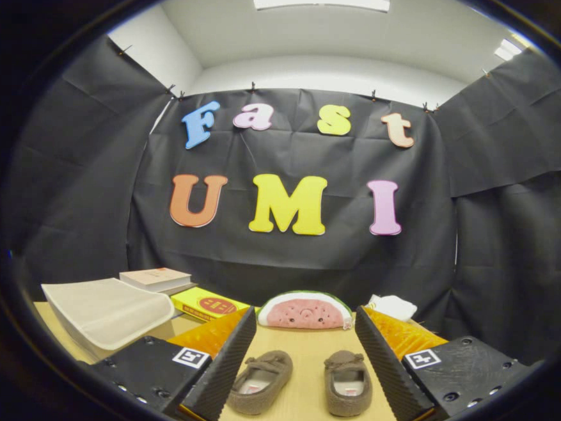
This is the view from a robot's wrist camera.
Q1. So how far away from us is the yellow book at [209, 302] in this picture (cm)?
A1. 60 cm

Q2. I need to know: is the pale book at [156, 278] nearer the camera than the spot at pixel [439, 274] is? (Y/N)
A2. Y

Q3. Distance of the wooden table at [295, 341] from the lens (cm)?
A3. 47 cm

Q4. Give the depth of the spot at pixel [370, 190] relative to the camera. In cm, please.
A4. 94 cm

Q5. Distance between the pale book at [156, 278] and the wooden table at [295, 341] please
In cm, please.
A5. 55 cm

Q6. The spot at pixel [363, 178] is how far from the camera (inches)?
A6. 38 in

